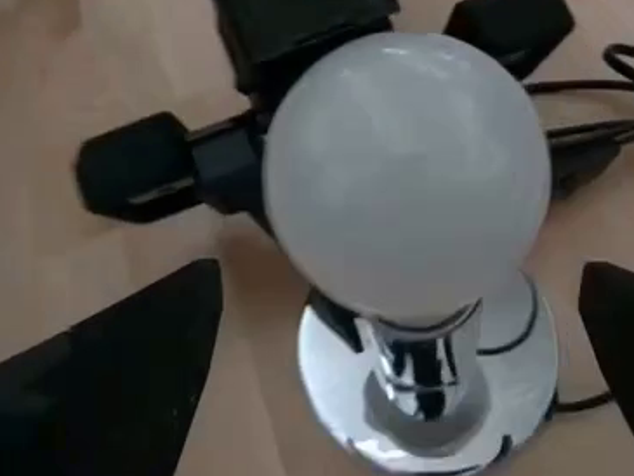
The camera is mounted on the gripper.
Q1. Judging by the image, how wide do you think the bulb at pixel 407,176 is?
A1. I'd say 51 mm.

Q2. Estimate the camera's range to the bulb at pixel 407,176.
A2. 94 mm.

